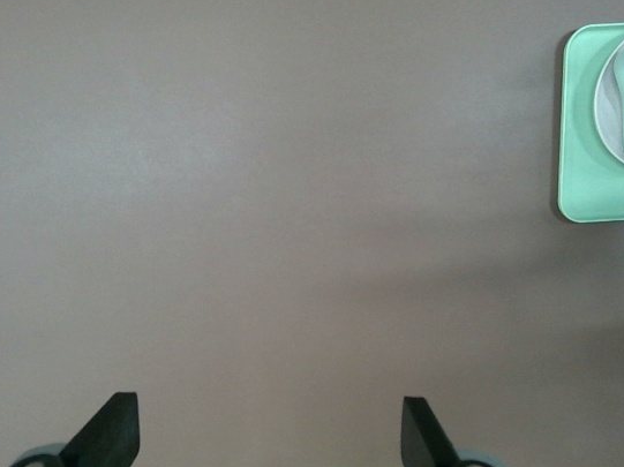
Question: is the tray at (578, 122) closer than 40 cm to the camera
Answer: no

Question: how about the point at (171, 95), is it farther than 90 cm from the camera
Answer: no

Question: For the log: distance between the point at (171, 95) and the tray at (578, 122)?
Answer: Estimated: 56.4 cm.

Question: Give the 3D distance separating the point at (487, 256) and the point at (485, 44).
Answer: Around 29.4 cm, point to point.

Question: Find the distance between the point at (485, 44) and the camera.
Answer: About 62.4 cm.

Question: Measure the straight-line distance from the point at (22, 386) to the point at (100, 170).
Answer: Somewhere around 35.0 cm.

